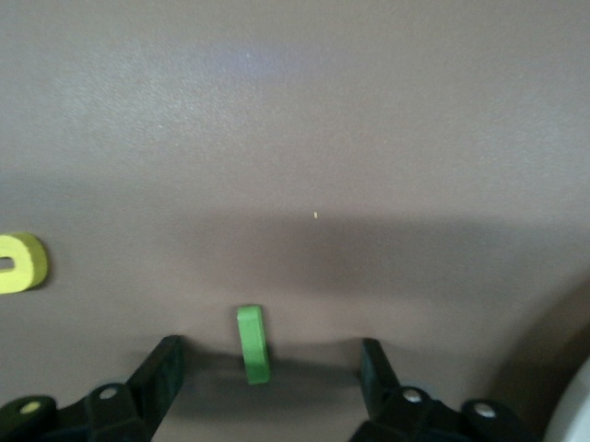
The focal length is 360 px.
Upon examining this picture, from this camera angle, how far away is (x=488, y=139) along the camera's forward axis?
139 mm

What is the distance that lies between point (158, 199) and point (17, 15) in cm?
8.6

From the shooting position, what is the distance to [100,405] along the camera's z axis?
10.4 centimetres

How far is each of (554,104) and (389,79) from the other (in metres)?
0.065

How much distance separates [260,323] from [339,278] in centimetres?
3.7

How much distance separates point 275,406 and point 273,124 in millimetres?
118

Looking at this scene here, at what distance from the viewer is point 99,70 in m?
0.136

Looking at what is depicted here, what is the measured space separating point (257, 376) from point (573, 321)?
0.435 ft

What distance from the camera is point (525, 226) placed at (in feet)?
0.468

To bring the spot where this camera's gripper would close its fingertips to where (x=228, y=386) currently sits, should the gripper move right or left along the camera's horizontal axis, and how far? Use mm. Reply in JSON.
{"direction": "left", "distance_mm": 19}

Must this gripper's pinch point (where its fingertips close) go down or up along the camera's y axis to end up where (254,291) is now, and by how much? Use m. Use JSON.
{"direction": "up", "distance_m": 0.031}

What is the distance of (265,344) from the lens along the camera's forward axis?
0.482ft

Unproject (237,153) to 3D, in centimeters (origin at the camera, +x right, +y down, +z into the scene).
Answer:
(-2.3, -2.7, 14.0)

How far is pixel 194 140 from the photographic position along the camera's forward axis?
0.456ft

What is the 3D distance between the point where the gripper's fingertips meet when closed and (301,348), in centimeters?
2.1

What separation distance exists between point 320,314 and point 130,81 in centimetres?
11.9

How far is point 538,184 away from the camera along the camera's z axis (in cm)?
14.1

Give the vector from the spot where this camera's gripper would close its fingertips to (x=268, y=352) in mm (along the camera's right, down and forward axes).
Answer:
(-1, -5, -14)

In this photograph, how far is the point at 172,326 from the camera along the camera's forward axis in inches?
5.83

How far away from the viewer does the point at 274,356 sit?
150 mm

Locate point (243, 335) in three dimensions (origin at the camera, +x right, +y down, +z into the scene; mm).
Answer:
(-22, 46, 143)

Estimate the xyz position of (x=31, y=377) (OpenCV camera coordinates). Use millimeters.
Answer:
(-114, 66, 151)
